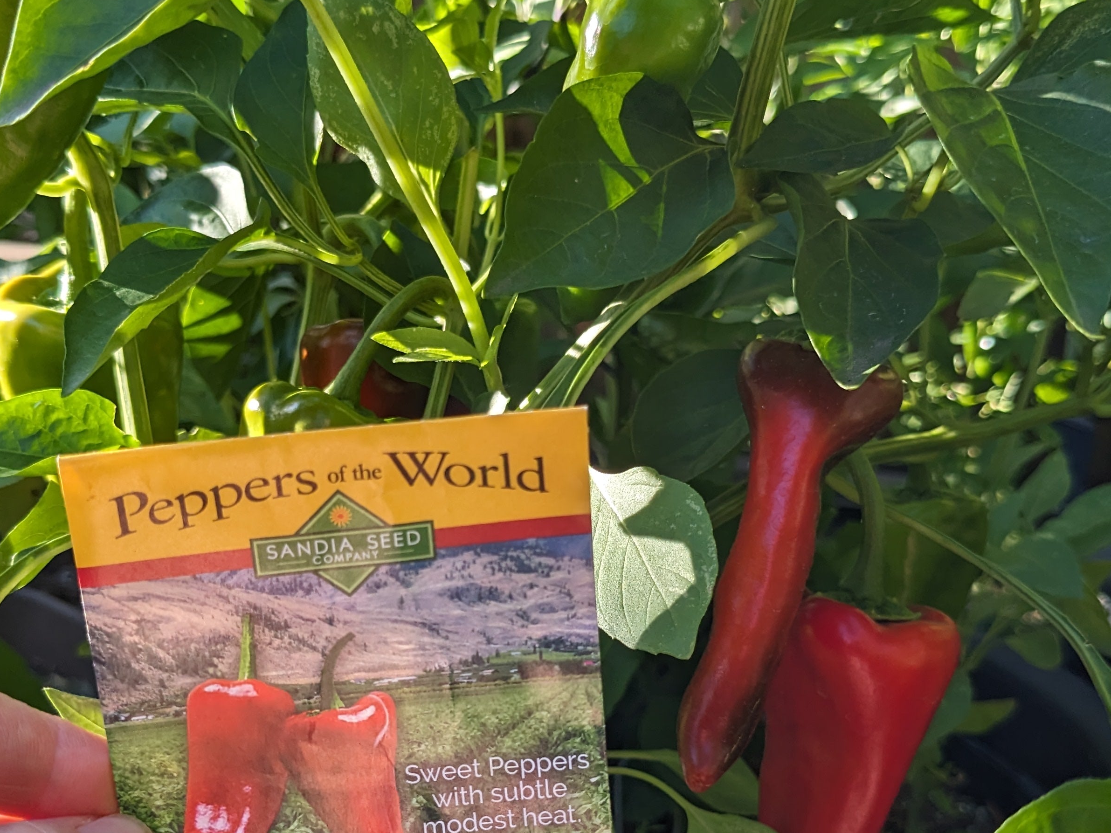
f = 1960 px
> How much distance separates the camera from the ripe red pepper at [771, 539] in cm? Format: JSON
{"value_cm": 44.5}
